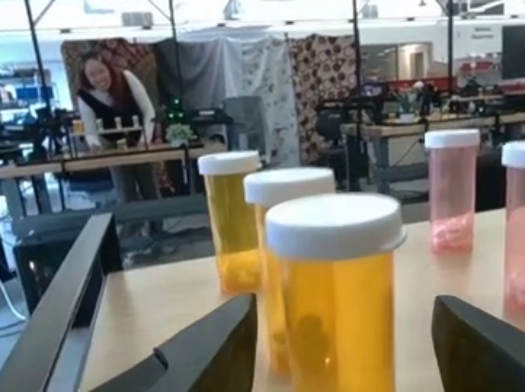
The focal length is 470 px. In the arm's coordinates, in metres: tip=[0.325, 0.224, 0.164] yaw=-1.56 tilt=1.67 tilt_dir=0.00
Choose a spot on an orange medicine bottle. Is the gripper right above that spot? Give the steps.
Orange medicine bottle: pixel (335, 340)
Where the gripper would land: (354, 317)
Offset right in the image ~ -0.005 m
Offset up in the image ~ -0.014 m
Image right, in the arm's axes = (cos(yaw), sin(yaw)) = (cos(-1.56), sin(-1.56)) = (0.011, -1.000)
Image up, in the arm's axes = (-sin(yaw), cos(yaw)) = (1.000, 0.011)
Move = offset right * image right + offset up * image up = -0.005 * (0.011, -1.000) + (-0.014) * (1.000, 0.011) = (-0.014, 0.005) m
Goal = tip + move = (0.325, 0.224) + (-0.014, 0.005) = (0.311, 0.229) m
Distance to move = sqrt((-0.014)**2 + 0.005**2) = 0.015 m
Lined up (within 0.02 m)? 0.015 < 0.02, so yes
